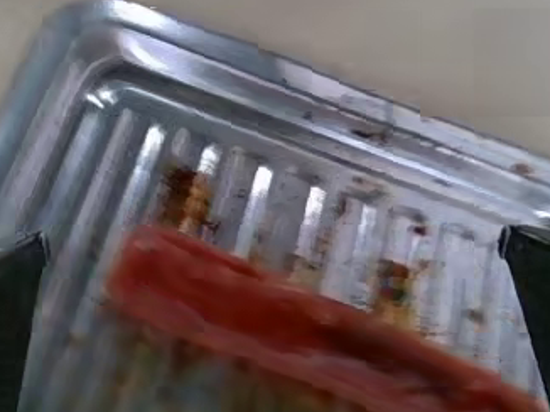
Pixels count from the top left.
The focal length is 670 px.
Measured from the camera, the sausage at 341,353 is 13.4 centimetres away.
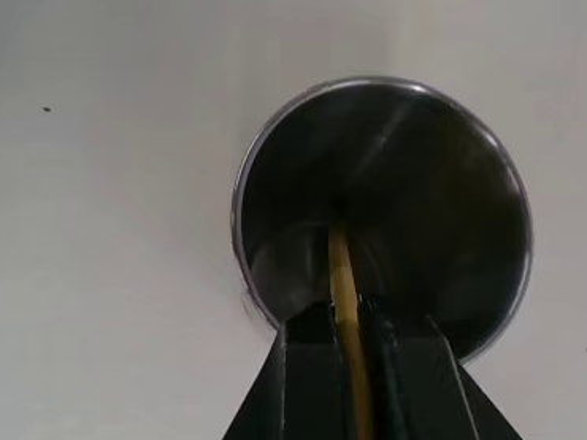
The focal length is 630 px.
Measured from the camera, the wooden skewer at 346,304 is 9.3 centimetres away.
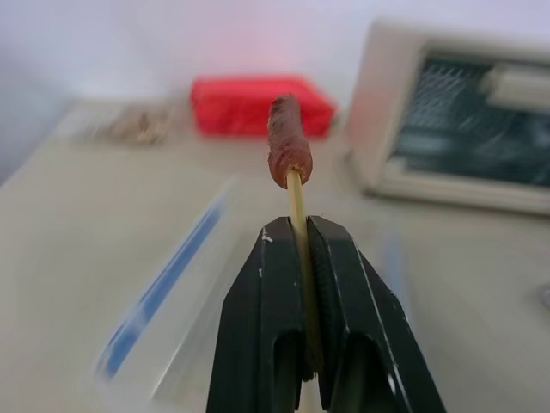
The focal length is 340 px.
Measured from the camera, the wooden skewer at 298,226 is 9.1 centimetres away.
